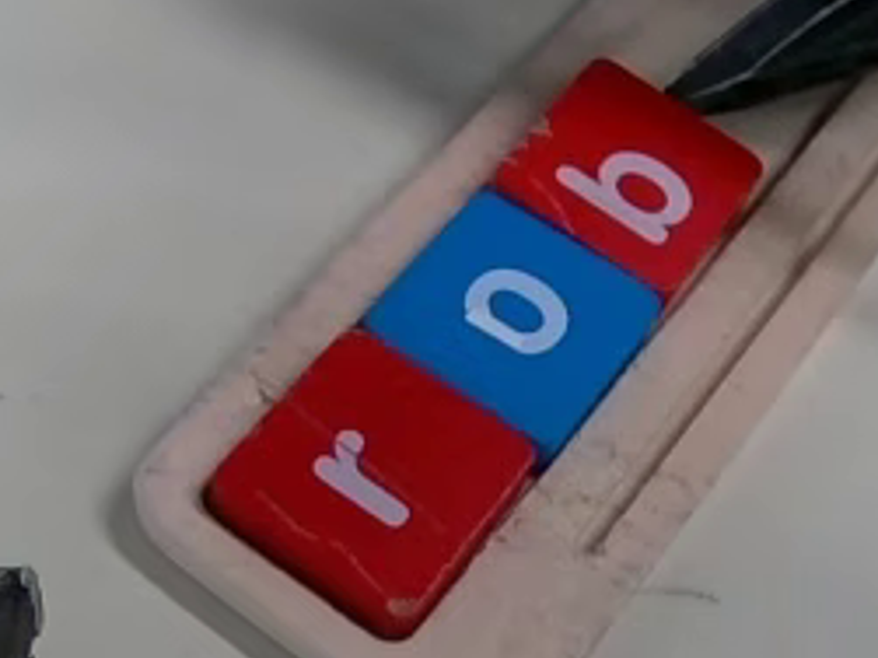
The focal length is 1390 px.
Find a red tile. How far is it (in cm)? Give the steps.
Position in the image: (372, 481)
Edge pixels: (274, 406), (470, 553)
Apparent size = sqrt((470 - 274)^2 + (553 - 406)^2) = 245 px
Real size: about 3.1 cm
Distance from the camera = focal length * real size / apparent size = 1390 * 3.1 / 245 = 17.6 cm
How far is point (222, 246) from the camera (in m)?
0.193
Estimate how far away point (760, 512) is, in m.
0.186
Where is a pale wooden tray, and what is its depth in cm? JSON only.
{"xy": [855, 155], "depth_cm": 21.4}
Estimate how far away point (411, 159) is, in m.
0.206
